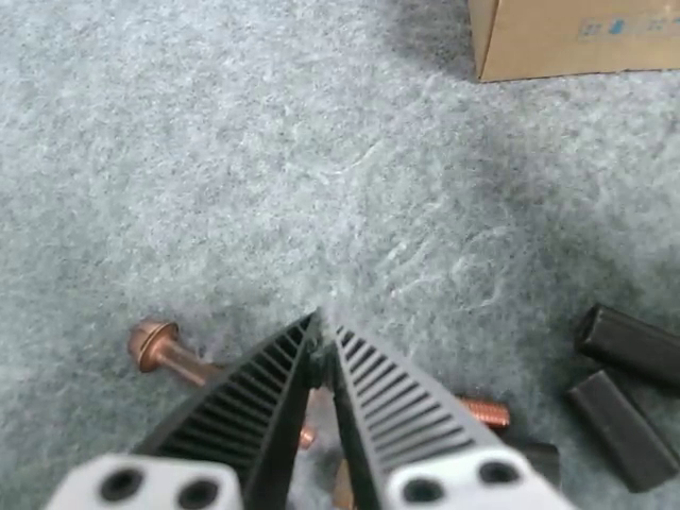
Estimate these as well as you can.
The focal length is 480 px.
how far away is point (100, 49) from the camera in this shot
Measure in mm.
About 241mm from the camera.
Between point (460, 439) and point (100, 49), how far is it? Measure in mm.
Roughly 252mm in a straight line.
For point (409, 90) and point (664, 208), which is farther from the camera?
Probably point (409, 90).
